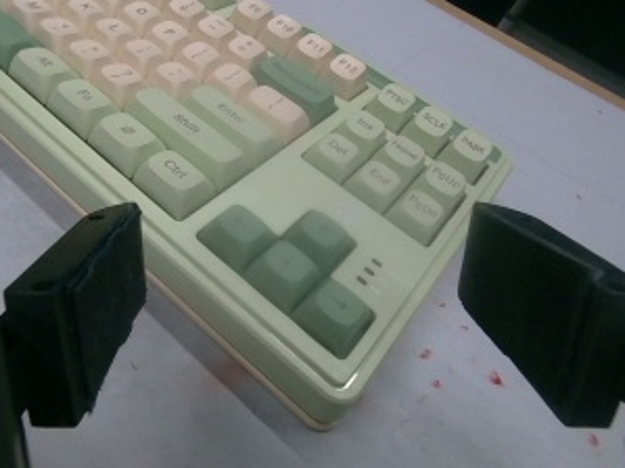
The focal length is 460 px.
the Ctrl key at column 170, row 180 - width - 2.3 centimetres
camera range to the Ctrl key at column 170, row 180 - 14.5 centimetres
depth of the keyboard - 17.6 centimetres
